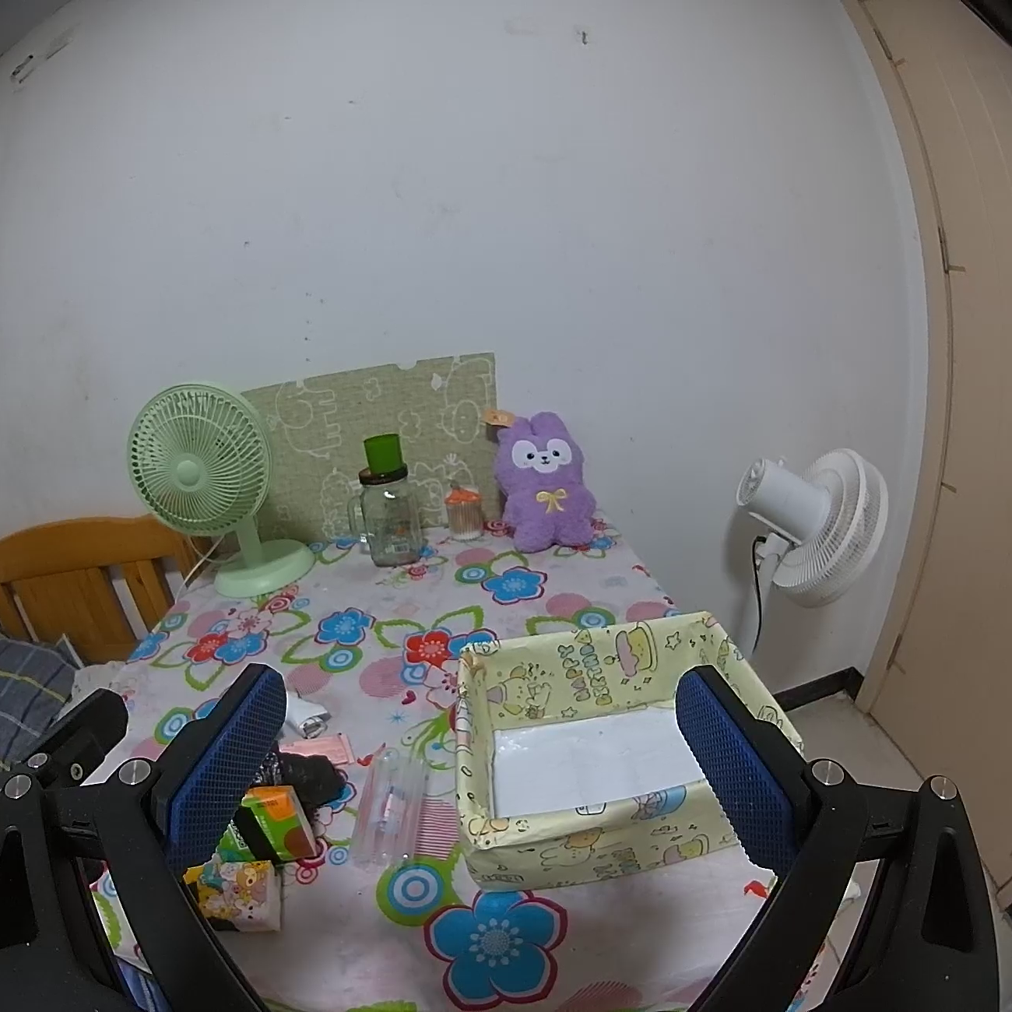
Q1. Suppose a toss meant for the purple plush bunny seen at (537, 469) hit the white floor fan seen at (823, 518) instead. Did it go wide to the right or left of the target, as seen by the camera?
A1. right

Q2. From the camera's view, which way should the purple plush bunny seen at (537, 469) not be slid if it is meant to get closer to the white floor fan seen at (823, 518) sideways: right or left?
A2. left

